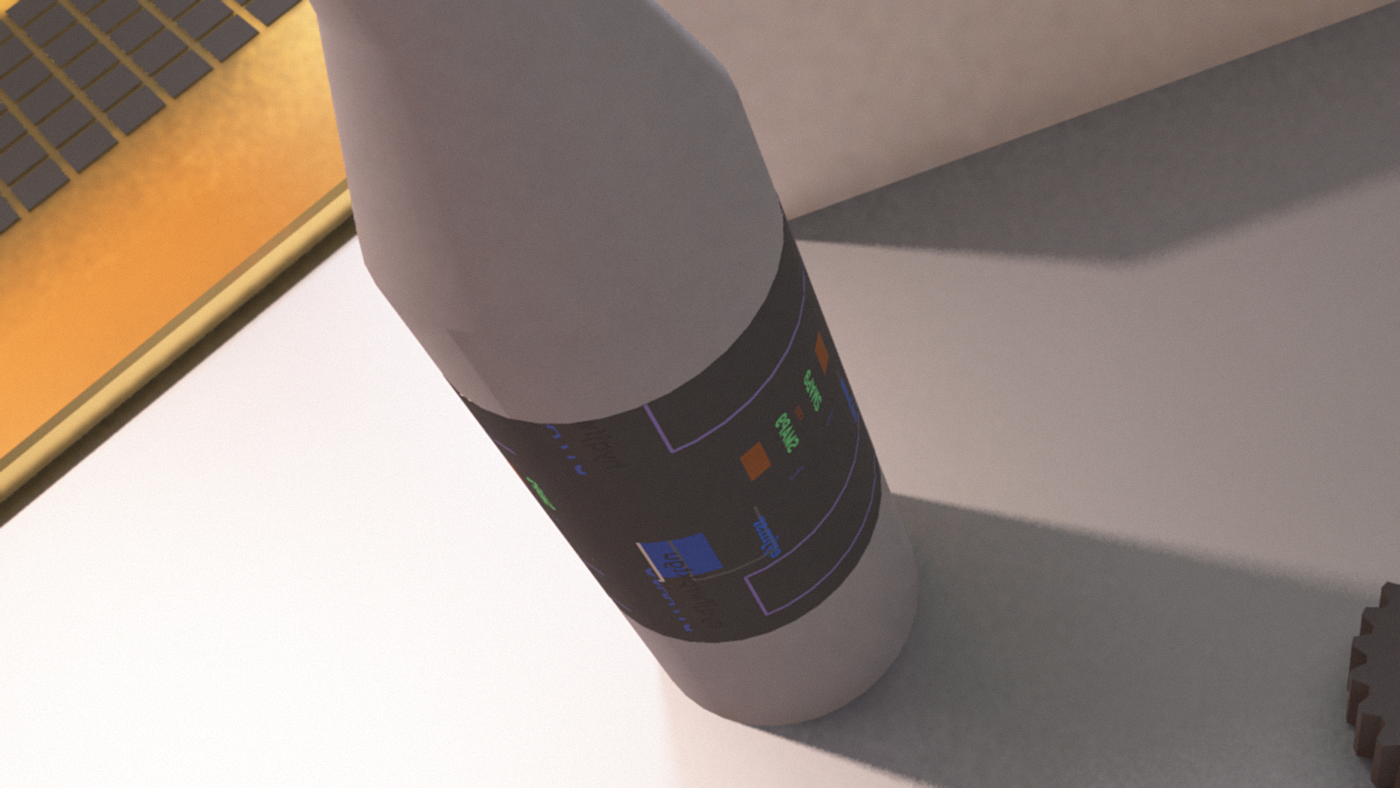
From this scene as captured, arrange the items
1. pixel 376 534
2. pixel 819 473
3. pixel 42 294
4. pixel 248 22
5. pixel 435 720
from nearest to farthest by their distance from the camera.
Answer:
1. pixel 819 473
2. pixel 435 720
3. pixel 376 534
4. pixel 42 294
5. pixel 248 22

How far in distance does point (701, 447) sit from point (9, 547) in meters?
0.258

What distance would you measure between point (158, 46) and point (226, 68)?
0.035 m

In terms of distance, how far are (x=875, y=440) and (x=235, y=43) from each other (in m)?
0.270

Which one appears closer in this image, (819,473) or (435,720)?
(819,473)

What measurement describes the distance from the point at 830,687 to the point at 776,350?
0.097 metres

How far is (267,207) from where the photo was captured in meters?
0.435

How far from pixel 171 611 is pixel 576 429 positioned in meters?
0.198

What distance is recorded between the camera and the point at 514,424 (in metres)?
0.225

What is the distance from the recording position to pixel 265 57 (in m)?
0.478

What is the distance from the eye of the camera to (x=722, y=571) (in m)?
0.257

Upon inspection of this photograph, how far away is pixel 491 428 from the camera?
23.4 cm

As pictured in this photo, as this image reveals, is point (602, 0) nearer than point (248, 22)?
Yes

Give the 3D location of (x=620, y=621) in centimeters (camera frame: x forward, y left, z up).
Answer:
(33.4, 1.8, -5.1)

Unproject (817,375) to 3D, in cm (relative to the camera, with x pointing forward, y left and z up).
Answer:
(24.5, -1.9, 0.3)

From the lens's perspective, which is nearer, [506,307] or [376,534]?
[506,307]

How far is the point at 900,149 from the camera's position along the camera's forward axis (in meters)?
0.376

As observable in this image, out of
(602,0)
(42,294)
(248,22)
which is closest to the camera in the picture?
(602,0)

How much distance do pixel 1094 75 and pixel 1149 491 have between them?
11.3cm

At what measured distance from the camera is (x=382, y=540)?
36.8 cm

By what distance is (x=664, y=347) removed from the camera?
0.692ft

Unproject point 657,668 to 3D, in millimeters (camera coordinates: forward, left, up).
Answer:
(325, 9, -60)

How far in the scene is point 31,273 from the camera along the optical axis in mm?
451
